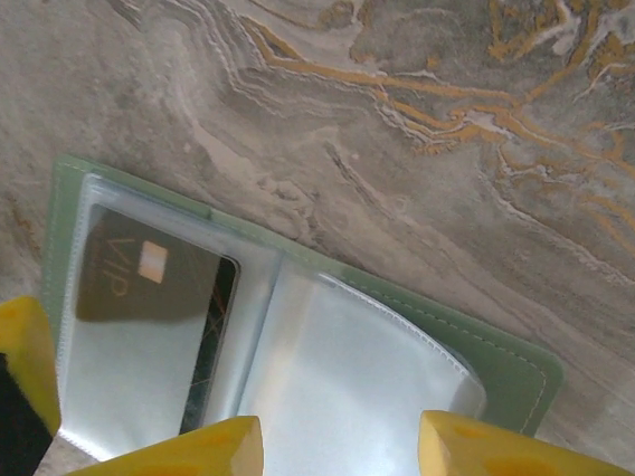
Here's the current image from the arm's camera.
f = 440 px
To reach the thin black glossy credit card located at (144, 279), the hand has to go left.
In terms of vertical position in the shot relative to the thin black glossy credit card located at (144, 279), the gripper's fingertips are further down.
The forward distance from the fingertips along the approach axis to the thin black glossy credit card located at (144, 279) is 6 cm.
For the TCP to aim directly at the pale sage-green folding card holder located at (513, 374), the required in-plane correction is 4 cm right and 0 cm up.
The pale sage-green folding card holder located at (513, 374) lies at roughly 11 cm from the camera.
